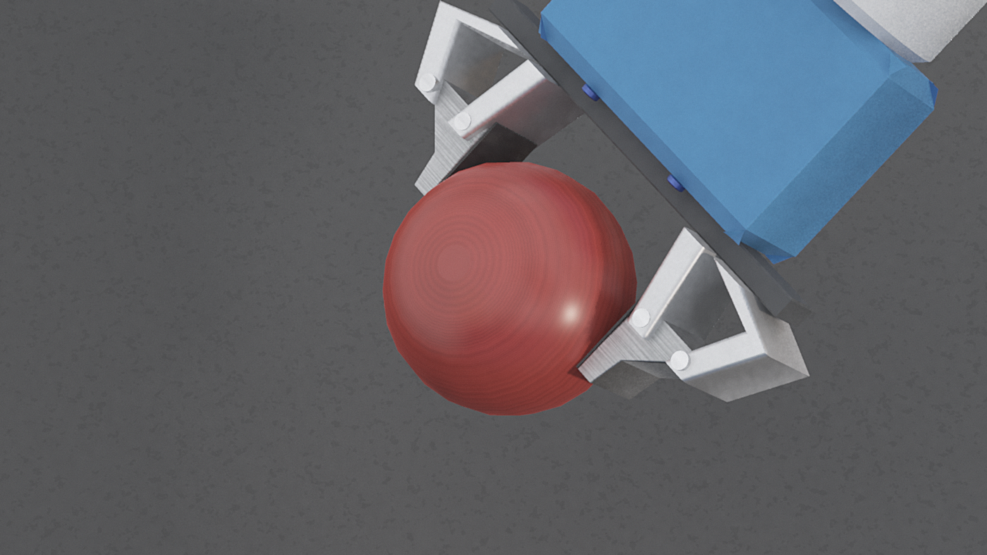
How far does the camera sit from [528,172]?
35.73 inches

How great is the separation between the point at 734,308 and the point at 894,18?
0.180 metres

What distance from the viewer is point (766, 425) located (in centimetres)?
101.7

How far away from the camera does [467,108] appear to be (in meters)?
0.926

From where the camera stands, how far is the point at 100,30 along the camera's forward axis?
3.614 feet

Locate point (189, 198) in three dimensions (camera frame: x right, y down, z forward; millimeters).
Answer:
(-85, -22, 1064)

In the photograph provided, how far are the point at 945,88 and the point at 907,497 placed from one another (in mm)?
142

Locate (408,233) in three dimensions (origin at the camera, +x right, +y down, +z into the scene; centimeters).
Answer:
(-2.0, -1.1, 90.8)

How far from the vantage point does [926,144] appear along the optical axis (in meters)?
1.075

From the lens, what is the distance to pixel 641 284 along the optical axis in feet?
3.431

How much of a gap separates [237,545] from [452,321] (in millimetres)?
131

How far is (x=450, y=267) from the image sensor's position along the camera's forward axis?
0.895 m

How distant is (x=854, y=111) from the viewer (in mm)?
875

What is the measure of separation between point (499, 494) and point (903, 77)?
0.186m

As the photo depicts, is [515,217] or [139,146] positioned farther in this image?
[139,146]

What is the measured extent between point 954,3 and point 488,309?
130 millimetres

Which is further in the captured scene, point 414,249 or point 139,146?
point 139,146

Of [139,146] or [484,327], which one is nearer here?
[484,327]

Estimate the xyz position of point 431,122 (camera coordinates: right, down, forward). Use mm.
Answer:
(-18, -44, 1081)

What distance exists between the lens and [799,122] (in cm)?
88.2

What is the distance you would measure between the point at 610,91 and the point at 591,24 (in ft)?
0.059
